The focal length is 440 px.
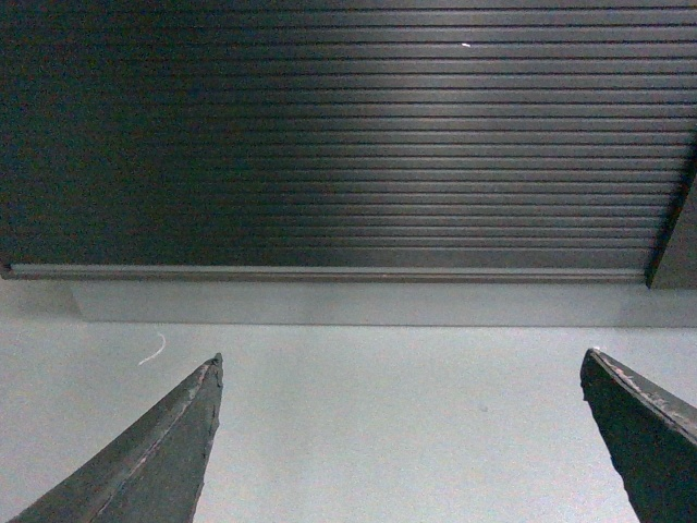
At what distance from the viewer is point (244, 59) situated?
70.4cm

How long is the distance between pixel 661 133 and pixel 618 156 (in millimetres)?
74

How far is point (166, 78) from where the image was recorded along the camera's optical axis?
721 mm

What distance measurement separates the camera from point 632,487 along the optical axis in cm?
8.2

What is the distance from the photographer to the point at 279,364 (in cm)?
91.9

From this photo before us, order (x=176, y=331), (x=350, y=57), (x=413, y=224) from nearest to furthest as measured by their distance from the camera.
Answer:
(x=350, y=57) → (x=413, y=224) → (x=176, y=331)

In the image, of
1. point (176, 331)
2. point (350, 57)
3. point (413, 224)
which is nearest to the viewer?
point (350, 57)

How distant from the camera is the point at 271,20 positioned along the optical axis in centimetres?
67.7

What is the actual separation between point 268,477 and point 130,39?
0.73 m

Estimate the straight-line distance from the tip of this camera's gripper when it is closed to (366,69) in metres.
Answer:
0.70

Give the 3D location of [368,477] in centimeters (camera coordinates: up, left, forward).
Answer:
(-33.2, -1.9, 69.6)

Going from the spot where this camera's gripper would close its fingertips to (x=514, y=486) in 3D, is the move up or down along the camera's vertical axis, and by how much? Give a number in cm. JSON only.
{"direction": "down", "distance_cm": 31.7}

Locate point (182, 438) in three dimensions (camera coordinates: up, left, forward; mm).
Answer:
(-31, 32, 80)

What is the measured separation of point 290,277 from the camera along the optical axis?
89.9 cm

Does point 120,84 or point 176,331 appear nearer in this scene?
point 120,84

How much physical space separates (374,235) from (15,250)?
742mm

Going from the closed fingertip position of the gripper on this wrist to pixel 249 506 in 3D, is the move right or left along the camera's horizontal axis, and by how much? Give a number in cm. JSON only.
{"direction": "left", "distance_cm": 17.1}

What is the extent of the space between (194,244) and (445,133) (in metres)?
0.53

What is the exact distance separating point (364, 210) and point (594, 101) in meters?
0.43

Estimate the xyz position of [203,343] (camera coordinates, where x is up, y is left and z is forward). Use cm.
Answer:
(-16.5, 34.5, 97.7)

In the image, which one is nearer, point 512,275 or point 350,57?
point 350,57

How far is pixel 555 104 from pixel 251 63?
511 millimetres

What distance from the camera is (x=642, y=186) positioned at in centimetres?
79.5

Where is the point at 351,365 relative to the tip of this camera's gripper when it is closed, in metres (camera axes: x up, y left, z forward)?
(-0.177, 0.021, 0.815)

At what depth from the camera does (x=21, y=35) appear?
0.69m

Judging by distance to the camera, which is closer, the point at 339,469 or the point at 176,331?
the point at 339,469

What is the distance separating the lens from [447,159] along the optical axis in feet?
2.56
